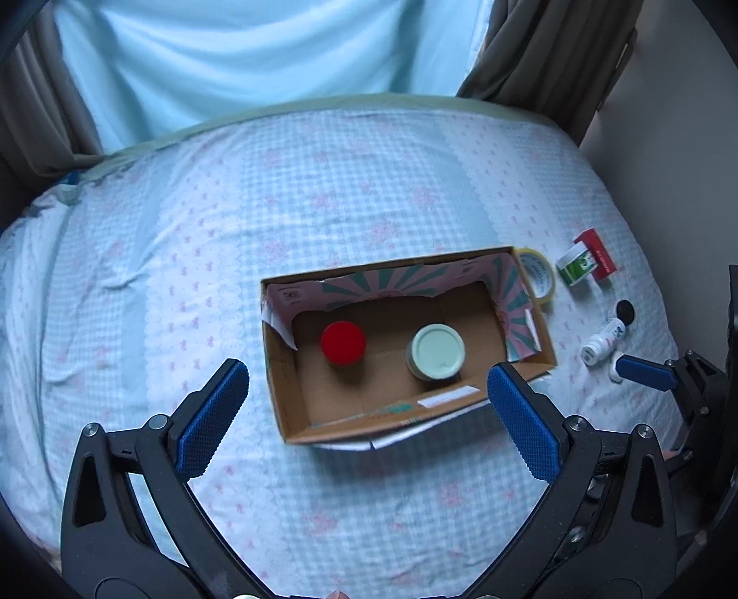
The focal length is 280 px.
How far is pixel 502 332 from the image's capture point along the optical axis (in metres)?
0.391

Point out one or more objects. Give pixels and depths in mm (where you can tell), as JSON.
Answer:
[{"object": "yellow tape roll", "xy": [537, 276], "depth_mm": 428}, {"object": "red box", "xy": [599, 256], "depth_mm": 423}, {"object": "green-and-white jar", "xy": [574, 265], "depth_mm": 400}, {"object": "pale green-lidded jar", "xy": [437, 352], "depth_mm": 337}, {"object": "black round cap", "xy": [624, 312]}, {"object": "small white bottle", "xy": [602, 341], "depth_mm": 356}]

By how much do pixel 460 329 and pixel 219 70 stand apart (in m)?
0.928

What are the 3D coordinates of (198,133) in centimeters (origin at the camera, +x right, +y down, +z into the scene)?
(-40.1, -34.8, 51.1)

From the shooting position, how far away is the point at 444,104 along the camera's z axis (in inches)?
23.94

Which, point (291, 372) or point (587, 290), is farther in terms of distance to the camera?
point (587, 290)

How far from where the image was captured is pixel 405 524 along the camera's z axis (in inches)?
10.62

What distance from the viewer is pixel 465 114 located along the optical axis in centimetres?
59.4

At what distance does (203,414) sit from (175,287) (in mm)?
398

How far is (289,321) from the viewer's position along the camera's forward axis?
0.356 metres

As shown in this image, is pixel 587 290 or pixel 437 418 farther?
pixel 587 290

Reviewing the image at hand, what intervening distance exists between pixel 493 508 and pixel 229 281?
0.515 metres

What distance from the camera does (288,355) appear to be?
322 mm

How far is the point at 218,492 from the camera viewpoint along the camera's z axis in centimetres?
26.5

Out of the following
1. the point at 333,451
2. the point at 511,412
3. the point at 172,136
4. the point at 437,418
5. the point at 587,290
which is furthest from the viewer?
the point at 172,136

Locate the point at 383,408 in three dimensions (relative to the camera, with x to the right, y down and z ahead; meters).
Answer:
(0.017, 0.150, 0.315)

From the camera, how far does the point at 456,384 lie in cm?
33.1

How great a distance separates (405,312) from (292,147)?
0.387 meters
